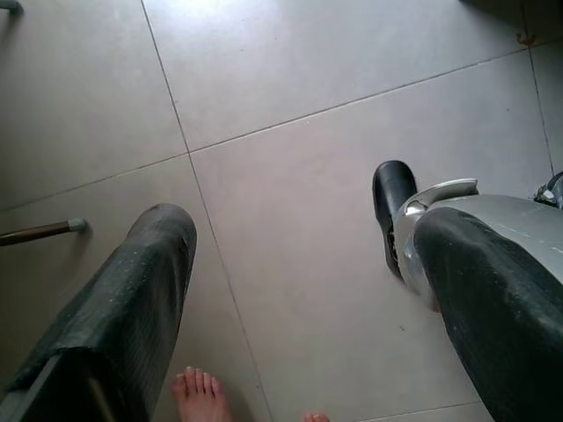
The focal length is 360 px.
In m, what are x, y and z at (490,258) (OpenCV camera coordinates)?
(0.040, 0.010, 0.071)

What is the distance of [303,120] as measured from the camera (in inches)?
24.98

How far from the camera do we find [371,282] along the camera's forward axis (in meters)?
0.66

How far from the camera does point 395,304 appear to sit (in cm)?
65.5

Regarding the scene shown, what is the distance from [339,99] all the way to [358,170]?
0.13 meters

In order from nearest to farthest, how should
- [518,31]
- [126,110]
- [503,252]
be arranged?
[503,252] → [518,31] → [126,110]

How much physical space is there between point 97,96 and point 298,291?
534 millimetres

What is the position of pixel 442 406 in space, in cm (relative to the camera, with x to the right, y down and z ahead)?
(29.6, 37.9, 67.9)

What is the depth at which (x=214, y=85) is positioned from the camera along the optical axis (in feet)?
2.12

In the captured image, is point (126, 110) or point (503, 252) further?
point (126, 110)

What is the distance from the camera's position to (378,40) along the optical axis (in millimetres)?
600

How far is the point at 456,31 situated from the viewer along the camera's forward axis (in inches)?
22.97

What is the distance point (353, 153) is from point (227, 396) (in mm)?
553

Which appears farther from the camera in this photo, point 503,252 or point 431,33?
point 431,33

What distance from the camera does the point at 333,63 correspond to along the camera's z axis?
614mm

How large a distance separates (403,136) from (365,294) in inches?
11.41

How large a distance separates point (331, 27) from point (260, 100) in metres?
0.17

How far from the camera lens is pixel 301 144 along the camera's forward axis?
2.104 feet

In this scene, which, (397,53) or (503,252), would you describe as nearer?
(503,252)

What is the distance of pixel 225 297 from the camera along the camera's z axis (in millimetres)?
704

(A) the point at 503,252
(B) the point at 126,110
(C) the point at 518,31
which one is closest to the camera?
(A) the point at 503,252

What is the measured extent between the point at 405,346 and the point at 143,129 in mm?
638

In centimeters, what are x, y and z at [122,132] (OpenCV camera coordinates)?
(-31.6, -14.6, 68.2)
